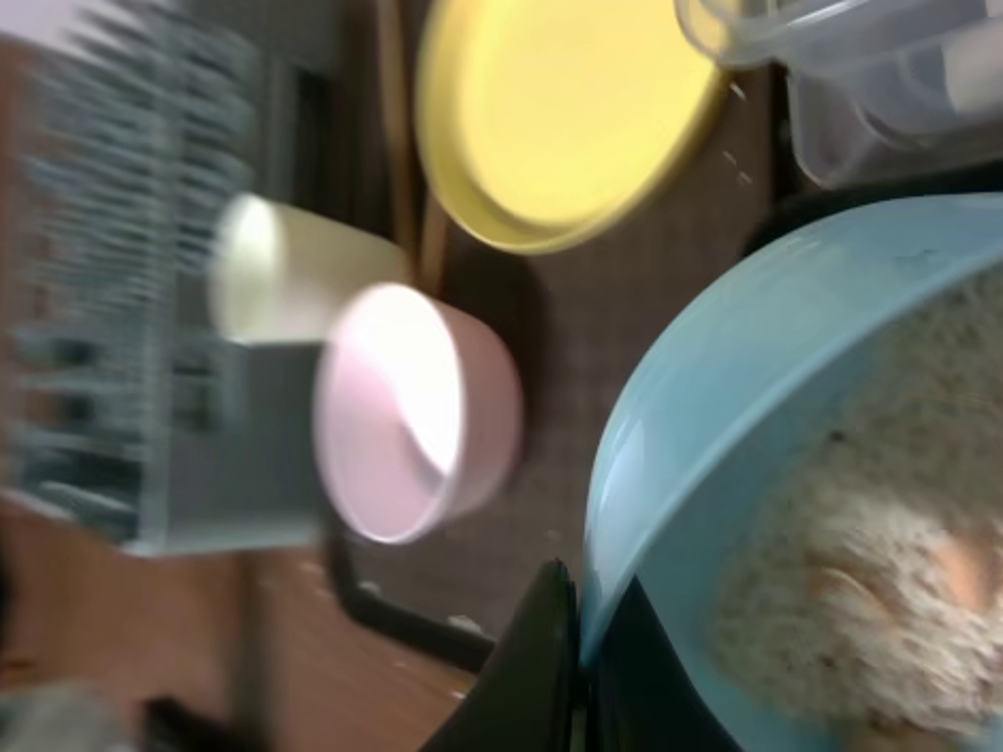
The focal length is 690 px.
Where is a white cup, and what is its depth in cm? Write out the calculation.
Pixel: (295, 261)
Endpoints: (287, 340), (323, 219)
Span in pixels = √((323 − 287)² + (340 − 219)²) = 126 px
Real span ≈ 6.3 cm
Distance from the camera = focal length × real span / span in pixels = 690 × 6.3 / 126 = 34.5 cm
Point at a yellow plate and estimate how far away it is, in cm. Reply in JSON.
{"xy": [570, 88], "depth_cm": 31.7}
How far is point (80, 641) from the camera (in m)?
0.817
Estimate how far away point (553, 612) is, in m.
0.076
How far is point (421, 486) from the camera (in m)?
0.360
